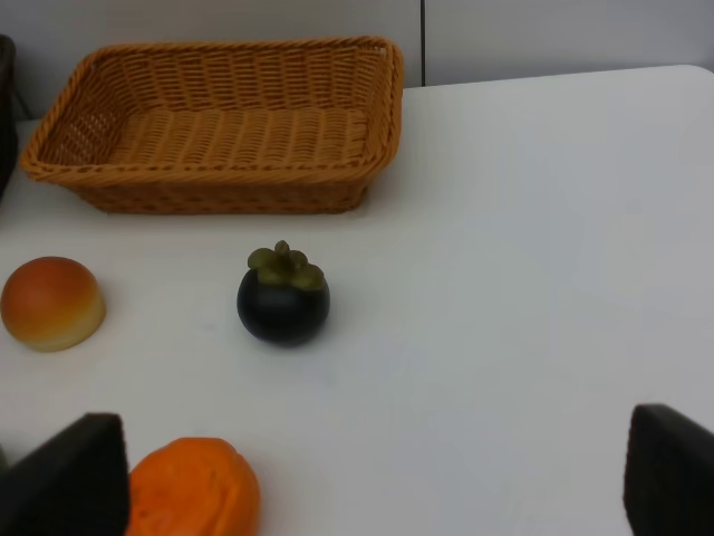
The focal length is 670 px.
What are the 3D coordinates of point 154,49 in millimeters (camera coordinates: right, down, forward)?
(-187, -208, 634)

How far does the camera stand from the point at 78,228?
569mm

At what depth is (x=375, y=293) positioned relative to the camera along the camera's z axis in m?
0.489

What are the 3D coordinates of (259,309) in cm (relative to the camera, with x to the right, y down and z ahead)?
(-6.1, 2.4, 42.9)

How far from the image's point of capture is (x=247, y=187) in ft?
1.694

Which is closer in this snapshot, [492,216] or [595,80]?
[492,216]

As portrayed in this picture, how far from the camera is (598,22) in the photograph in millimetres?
663

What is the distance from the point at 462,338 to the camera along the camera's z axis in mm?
454

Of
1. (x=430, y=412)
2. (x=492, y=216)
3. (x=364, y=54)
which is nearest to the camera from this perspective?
(x=430, y=412)

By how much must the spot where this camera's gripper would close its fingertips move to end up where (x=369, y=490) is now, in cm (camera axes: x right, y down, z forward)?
(0.4, 9.4, 26.6)

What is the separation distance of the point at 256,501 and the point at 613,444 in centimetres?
20.6

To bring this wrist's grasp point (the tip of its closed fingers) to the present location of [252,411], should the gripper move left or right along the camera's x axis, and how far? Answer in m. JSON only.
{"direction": "left", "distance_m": 0.070}

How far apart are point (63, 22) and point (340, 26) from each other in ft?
0.895

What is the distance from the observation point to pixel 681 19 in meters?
0.659

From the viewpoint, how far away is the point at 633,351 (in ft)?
1.428

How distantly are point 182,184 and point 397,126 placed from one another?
0.564ft

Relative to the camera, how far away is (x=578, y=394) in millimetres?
417

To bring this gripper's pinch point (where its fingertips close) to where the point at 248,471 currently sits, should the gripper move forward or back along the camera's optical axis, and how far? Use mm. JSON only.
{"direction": "forward", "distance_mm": 245}

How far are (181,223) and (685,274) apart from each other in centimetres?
38.8

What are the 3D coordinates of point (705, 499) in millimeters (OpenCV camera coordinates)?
(49, 32, 95)

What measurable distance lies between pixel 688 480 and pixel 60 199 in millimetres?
595

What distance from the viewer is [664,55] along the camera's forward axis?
0.687 m

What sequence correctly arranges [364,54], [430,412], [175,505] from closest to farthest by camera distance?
[175,505]
[430,412]
[364,54]

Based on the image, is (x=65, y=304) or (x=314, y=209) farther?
(x=314, y=209)

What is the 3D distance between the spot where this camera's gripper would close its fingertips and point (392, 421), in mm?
303

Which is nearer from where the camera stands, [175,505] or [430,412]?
[175,505]

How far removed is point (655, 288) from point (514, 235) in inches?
4.15
